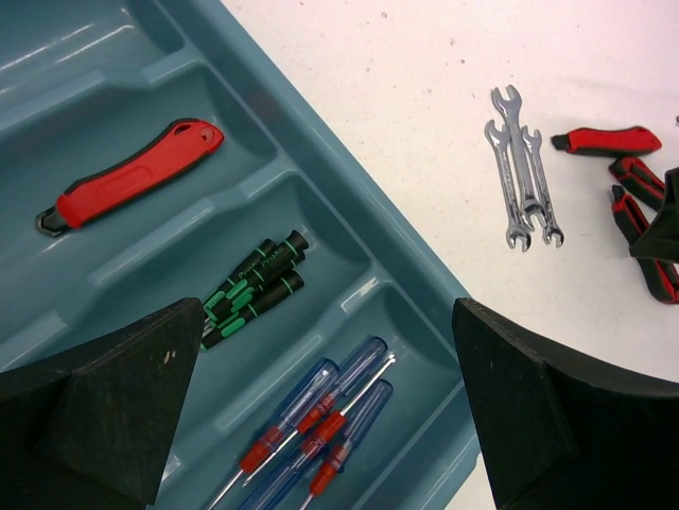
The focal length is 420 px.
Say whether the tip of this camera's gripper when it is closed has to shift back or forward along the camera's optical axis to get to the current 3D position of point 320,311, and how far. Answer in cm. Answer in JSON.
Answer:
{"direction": "forward", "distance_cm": 17.4}

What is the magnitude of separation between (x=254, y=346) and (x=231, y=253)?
0.260 feet

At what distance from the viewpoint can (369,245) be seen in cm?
33.5

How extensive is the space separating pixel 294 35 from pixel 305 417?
1.240ft

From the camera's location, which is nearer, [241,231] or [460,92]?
[241,231]

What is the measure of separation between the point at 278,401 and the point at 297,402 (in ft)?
0.049

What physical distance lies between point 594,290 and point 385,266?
289 millimetres

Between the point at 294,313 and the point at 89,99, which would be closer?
the point at 89,99

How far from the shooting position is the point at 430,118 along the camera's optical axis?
0.461m

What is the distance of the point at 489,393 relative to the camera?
114mm

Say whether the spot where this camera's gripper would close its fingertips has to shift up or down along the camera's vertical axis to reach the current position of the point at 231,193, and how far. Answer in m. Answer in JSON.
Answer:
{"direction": "up", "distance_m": 0.066}

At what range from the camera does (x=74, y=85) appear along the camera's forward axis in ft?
0.907

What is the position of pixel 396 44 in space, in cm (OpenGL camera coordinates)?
(6.2, 24.8, -47.3)

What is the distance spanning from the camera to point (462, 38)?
19.85 inches

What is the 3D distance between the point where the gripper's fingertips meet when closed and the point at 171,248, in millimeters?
171

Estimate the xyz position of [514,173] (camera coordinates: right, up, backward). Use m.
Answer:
(0.198, 0.100, -0.477)

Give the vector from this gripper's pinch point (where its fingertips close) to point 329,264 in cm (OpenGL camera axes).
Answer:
(-0.6, 1.3, -21.9)

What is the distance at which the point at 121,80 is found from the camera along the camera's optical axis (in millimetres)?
296

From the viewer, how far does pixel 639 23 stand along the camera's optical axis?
61.6cm

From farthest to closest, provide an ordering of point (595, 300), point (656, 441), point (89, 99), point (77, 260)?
1. point (595, 300)
2. point (77, 260)
3. point (89, 99)
4. point (656, 441)

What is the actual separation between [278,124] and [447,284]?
7.06 inches

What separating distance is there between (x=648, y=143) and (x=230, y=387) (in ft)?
1.885

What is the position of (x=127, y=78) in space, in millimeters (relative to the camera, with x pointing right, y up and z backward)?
(-158, 134, -302)

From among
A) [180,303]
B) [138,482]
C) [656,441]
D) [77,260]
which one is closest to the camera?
[656,441]

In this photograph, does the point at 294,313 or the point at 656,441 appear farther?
the point at 294,313

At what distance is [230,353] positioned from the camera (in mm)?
332

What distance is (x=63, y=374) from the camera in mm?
79
